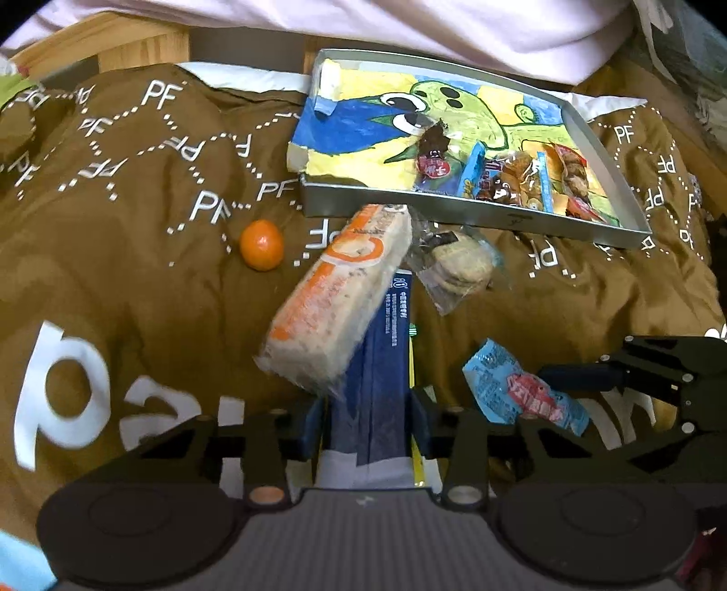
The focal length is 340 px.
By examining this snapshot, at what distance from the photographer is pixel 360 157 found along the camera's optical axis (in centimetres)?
27.5

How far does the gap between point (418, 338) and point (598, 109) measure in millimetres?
476

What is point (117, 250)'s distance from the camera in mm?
161

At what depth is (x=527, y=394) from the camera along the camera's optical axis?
18.0cm

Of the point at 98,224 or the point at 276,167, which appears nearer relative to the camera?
the point at 98,224

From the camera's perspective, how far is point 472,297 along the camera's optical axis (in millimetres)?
235

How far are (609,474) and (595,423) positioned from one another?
0.170m

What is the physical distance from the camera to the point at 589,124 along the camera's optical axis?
345 millimetres

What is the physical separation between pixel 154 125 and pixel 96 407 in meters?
0.235

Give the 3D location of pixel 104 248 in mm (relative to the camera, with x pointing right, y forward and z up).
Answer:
(-157, 153, 40)

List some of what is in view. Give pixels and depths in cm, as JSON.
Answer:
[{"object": "metal tray", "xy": [477, 216], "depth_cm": 24.6}, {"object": "long rice cracker bar", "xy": [339, 296], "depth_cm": 15.1}, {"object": "dark blue packet", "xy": [380, 364], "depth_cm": 15.4}, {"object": "small orange fruit", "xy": [262, 244], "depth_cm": 20.7}, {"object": "brown quilt", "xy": [127, 255], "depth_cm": 16.6}]

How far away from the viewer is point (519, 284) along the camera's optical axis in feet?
0.814

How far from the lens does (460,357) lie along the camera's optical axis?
0.203m

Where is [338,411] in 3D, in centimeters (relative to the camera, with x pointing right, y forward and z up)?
(-1.2, 13.8, -4.1)

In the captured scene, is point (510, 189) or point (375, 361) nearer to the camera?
point (375, 361)

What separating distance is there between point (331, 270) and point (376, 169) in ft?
0.493

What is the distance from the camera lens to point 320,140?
0.837ft

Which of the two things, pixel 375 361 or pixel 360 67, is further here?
pixel 360 67
